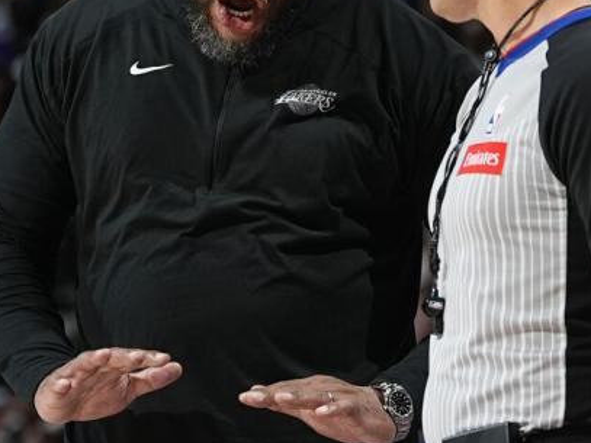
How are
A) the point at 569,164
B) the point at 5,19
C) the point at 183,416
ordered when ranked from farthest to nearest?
the point at 5,19 > the point at 183,416 > the point at 569,164

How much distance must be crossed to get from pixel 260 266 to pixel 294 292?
0.23 ft

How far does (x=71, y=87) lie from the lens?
715 cm

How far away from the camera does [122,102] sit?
23.0ft

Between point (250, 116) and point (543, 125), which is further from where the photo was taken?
point (250, 116)

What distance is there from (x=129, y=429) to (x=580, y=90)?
1595mm

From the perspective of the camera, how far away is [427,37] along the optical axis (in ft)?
23.5

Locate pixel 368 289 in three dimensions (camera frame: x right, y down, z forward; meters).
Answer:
(0.12, 0.11, 6.92)

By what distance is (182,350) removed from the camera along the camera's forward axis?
677 centimetres

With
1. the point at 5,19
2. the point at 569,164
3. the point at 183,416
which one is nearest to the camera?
the point at 569,164

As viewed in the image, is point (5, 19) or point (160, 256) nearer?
point (160, 256)

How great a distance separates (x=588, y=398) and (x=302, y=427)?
1307mm

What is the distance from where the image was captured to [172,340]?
677 centimetres

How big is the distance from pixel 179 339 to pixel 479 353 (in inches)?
45.4

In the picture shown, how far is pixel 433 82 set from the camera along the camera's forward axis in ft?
23.2

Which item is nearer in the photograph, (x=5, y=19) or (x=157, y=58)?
(x=157, y=58)

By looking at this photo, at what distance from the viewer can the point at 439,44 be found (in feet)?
23.5

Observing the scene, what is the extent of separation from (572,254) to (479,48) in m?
24.8

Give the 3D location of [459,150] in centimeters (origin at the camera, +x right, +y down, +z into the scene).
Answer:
(23, -10, 592)

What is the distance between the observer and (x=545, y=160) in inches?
221

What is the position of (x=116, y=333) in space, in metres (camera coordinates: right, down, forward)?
(-0.30, 0.19, 6.87)

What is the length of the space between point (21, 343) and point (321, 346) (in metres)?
0.50

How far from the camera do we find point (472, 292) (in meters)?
5.74
